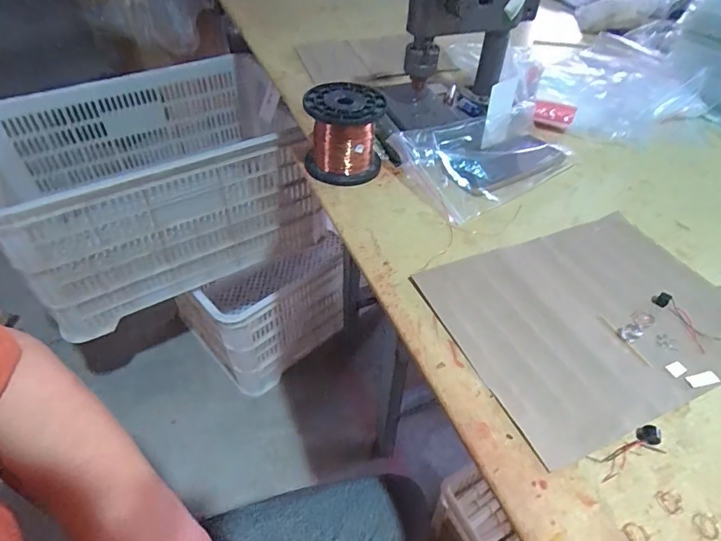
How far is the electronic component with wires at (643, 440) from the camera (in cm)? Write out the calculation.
Edge pixels: (591, 461), (660, 429)
Physical size ≈ 5.4 cm
Apparent size = √((660 - 591)² + (461 - 429)²) = 76 px
Focal length ≈ 450 px
Depth = focal length × physical size / apparent size = 450 × 5.4 / 76 = 32.0 cm
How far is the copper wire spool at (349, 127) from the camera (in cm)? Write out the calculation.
Edge pixels: (343, 81), (343, 186)
Physical size ≈ 13.0 cm
Apparent size = 186 - 81 = 105 px
Depth = focal length × physical size / apparent size = 450 × 13.0 / 105 = 55.7 cm
